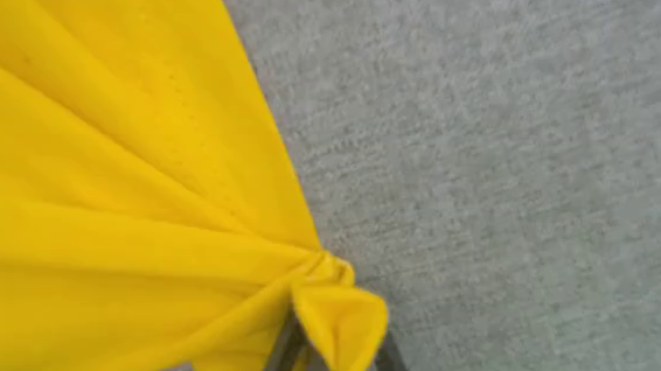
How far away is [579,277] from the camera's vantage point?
3.81 inches

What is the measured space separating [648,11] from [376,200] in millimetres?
52

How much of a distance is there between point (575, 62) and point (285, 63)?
47 millimetres

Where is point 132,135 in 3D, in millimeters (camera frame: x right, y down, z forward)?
(-34, -8, 100)

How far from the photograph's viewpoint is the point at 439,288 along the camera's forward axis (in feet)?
0.32

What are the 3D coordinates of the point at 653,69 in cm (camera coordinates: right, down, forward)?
(5.2, -1.8, 9.6)

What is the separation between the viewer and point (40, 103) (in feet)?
0.33

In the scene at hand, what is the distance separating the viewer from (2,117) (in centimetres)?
10.2

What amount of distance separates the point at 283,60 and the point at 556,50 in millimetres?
45

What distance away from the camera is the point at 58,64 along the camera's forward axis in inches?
4.01

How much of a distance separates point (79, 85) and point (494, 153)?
2.82 inches

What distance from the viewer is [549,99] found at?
0.321 feet

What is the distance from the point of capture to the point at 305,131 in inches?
3.98

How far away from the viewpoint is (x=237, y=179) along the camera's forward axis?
100mm

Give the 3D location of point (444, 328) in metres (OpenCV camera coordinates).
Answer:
(0.020, 0.025, 0.099)

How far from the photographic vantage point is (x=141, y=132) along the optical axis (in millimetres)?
100
